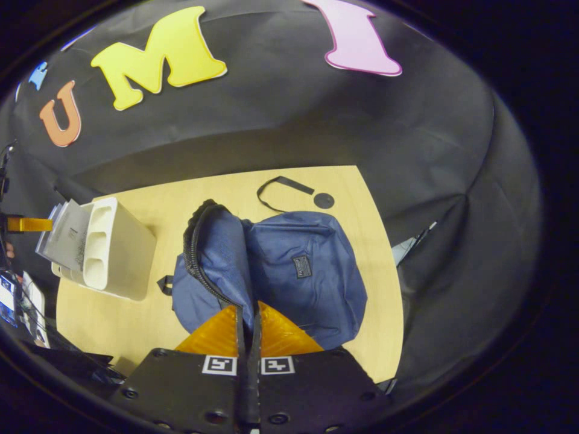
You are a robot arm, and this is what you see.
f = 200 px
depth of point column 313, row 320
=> 0.321m.
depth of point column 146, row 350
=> 0.275m.
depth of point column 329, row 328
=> 0.305m.
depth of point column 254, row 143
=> 0.529m.
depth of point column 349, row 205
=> 0.530m.
